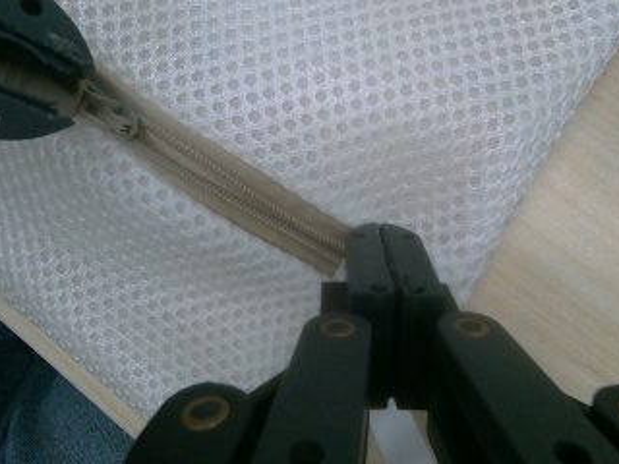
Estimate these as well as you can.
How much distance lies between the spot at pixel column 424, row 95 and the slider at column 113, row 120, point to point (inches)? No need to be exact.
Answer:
approx. 3in
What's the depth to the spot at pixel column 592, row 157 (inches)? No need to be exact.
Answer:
approx. 4in
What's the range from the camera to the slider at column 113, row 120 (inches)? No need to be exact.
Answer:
approx. 5in
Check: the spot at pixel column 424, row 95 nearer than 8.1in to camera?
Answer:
yes
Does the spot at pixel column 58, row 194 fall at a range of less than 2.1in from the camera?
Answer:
no
